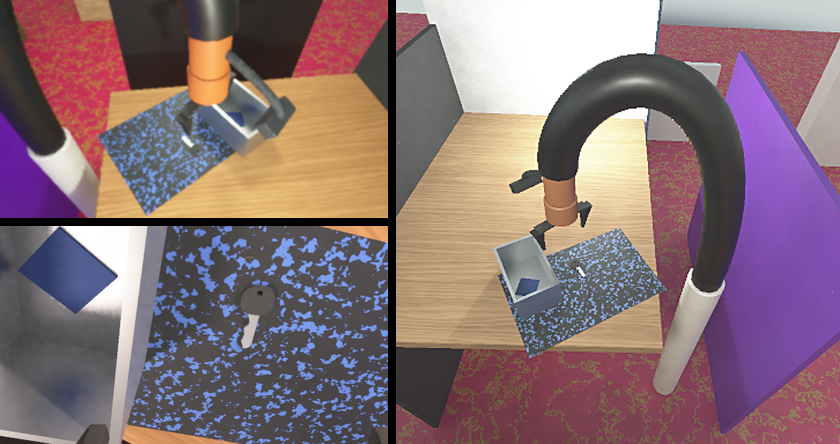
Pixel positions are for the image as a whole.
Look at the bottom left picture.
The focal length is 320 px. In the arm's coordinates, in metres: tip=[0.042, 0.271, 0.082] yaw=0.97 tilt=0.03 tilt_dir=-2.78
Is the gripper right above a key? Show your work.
Key: at (255, 308)
Going straight down, the gripper lands at: (233, 284)
Error right in the picture ≈ 0.017 m
Error up in the picture ≈ -0.018 m
Picture right, in the arm's axes = (cos(yaw), sin(yaw)) = (cos(0.97), sin(0.97)) = (0.565, 0.825)
Picture up, in the arm's axes = (-sin(yaw), cos(yaw)) = (-0.825, 0.565)
Move = error right × picture right + error up × picture up = 0.017 × (0.565, 0.825) + (-0.018) × (-0.825, 0.565) = (0.024, 0.004) m
Goal = tip + move = (0.042, 0.271) + (0.024, 0.004) = (0.066, 0.275) m
Length of the move = √(0.024² + 0.004²) = 0.024 m
Lined up (within 0.02 m)? 0.024 ≥ 0.02, so no
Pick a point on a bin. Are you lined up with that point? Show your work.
Bin: at (19, 324)
Going straight down, the gripper lands at: (233, 284)
Error right in the picture ≈ -0.155 m
Error up in the picture ≈ -0.035 m
Picture right, in the arm's axes = (cos(yaw), sin(yaw)) = (cos(0.97), sin(0.97)) = (0.565, 0.825)
Picture up, in the arm's axes = (-sin(yaw), cos(yaw)) = (-0.825, 0.565)
Move = error right × picture right + error up × picture up = -0.155 × (0.565, 0.825) + (-0.035) × (-0.825, 0.565) = (-0.059, -0.148) m
Goal = tip + move = (0.042, 0.271) + (-0.059, -0.148) = (-0.017, 0.123) m
Length of the move = √((-0.059)² + (-0.148)²) = 0.159 m
Lined up (within 0.02 m)? 0.159 ≥ 0.02, so no
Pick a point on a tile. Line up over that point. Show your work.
Tile: at (67, 271)
Going straight down, the gripper lands at: (233, 284)
Error right in the picture ≈ -0.109 m
Error up in the picture ≈ 0.010 m
Picture right, in the arm's axes = (cos(yaw), sin(yaw)) = (cos(0.97), sin(0.97)) = (0.565, 0.825)
Picture up, in the arm's axes = (-sin(yaw), cos(yaw)) = (-0.825, 0.565)
Move = error right × picture right + error up × picture up = -0.109 × (0.565, 0.825) + 0.010 × (-0.825, 0.565) = (-0.070, -0.084) m
Goal = tip + move = (0.042, 0.271) + (-0.070, -0.084) = (-0.028, 0.187) m
Length of the move = √((-0.070)² + (-0.084)²) = 0.109 m
Already lined up (within 0.02 m)? 0.109 ≥ 0.02, so no
